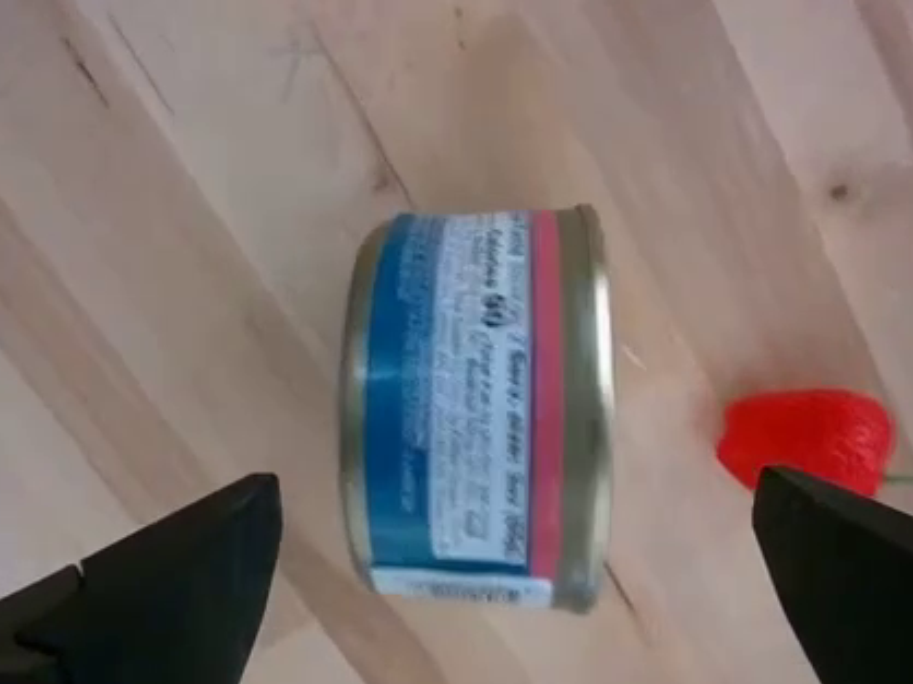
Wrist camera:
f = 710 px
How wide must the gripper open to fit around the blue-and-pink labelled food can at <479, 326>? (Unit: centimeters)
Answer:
4.5 centimeters.
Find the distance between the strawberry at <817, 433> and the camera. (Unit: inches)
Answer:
6.9 inches.
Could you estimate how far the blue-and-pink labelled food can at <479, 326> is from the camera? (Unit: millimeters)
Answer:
117 millimeters.
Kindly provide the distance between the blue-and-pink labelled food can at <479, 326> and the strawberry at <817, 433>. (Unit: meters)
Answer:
0.104 meters.
